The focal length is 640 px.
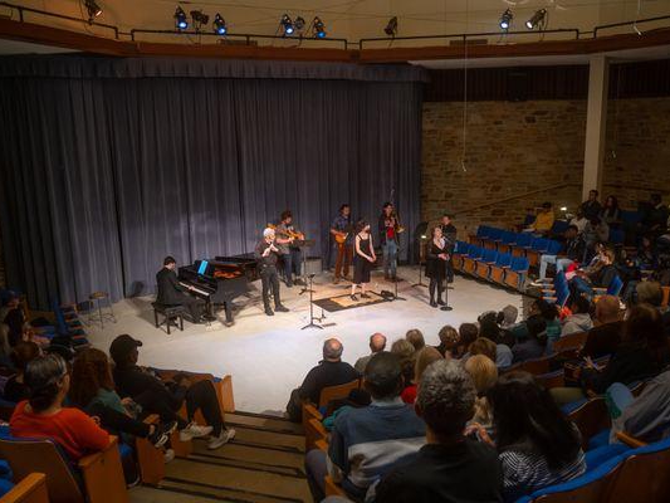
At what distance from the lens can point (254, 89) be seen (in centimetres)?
1216

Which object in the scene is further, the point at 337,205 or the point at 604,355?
the point at 337,205

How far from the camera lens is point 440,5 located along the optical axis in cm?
1298

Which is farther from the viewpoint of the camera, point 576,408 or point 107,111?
point 107,111

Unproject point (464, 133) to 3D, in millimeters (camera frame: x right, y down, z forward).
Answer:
(2845, -2582, 14020)

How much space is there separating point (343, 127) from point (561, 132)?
15.7ft

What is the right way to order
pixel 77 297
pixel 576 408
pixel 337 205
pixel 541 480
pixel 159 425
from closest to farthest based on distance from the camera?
pixel 541 480
pixel 576 408
pixel 159 425
pixel 77 297
pixel 337 205

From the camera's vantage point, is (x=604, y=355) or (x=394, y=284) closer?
(x=604, y=355)

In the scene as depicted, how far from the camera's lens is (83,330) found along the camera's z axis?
9.60 m

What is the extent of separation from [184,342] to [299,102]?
18.7ft

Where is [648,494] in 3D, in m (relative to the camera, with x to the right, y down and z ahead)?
(1.47, 1.14, 2.98)

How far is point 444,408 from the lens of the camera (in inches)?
83.9

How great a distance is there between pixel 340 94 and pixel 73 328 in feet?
23.0

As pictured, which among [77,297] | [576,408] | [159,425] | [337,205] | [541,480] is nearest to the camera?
[541,480]

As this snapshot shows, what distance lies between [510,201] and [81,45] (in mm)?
9226

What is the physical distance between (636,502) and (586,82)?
11.8 metres

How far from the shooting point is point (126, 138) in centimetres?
1102

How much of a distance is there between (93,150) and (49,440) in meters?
7.97

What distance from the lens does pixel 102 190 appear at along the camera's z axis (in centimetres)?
1079

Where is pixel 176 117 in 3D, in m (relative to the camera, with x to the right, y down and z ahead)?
(-2.82, -2.38, 11.49)

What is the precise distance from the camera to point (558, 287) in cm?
891

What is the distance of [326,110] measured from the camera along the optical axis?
509 inches

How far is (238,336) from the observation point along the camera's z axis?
9334 mm
